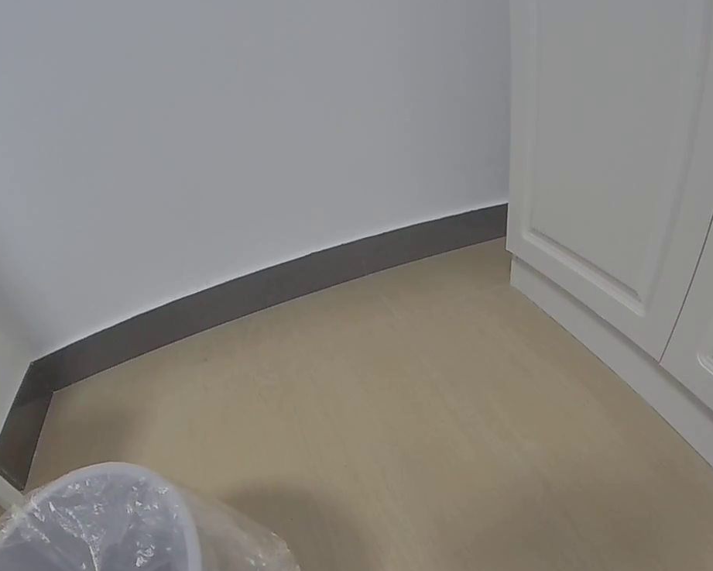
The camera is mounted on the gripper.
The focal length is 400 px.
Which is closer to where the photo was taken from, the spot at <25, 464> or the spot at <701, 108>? spot at <701, 108>
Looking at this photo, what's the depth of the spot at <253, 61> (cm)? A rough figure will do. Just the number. 70
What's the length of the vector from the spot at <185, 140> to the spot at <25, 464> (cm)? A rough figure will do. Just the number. 68
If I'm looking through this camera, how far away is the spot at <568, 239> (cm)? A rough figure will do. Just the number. 62
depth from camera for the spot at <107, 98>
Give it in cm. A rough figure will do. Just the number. 64
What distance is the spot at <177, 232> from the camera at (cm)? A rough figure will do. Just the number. 78
